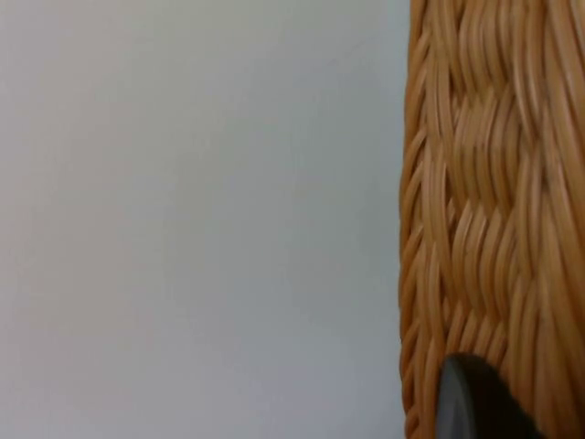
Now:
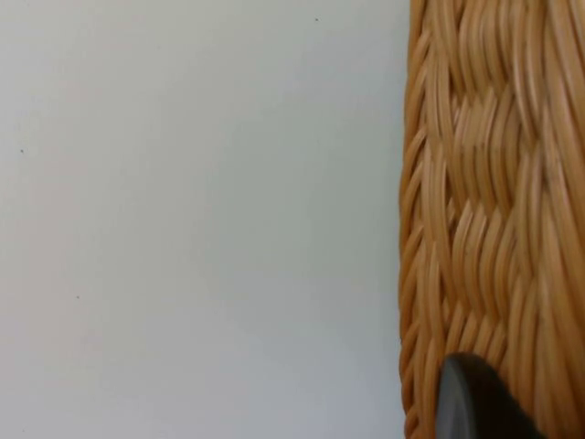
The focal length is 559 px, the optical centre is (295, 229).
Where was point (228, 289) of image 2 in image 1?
[152, 265]
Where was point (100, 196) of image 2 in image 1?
[4, 176]
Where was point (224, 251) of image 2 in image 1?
[144, 227]
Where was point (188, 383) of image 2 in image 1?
[115, 362]
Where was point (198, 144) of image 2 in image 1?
[109, 117]
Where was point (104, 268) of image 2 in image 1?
[15, 250]
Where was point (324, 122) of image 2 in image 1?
[244, 89]
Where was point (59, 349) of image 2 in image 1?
out of view
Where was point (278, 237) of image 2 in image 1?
[201, 209]
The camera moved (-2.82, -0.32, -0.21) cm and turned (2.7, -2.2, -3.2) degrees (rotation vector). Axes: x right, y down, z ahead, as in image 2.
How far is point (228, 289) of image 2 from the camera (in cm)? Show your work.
Same point in image 1: (152, 265)
Lens distortion: small
With the camera's turn undone = (152, 265) rotated by (-2.7, 2.2, 3.2) degrees = (172, 284)
Parallax in x = 172 − 228 = -56 px
Pixels from centre = 172 − 295 = -123 px
Depth = (focal length × move right − pixels from centre × move ahead) / parallax = (559 × (-2.82) − (-123) × (-0.21)) / (-56) = (-1576.38 − 25.83) / (-56) = -1602.21 / (-56) = 28.6 cm
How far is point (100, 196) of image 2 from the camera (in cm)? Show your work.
Same point in image 1: (4, 176)
Lens distortion: small
With the camera's turn undone = (4, 176) rotated by (-2.7, 2.2, 3.2) degrees = (34, 188)
Parallax in x = 34 − 100 = -66 px
Pixels from centre = 34 − 295 = -261 px
Depth = (focal length × move right − pixels from centre × move ahead) / parallax = (559 × (-2.82) − (-261) × (-0.21)) / (-66) = (-1576.38 − 54.81) / (-66) = -1631.19 / (-66) = 24.7 cm
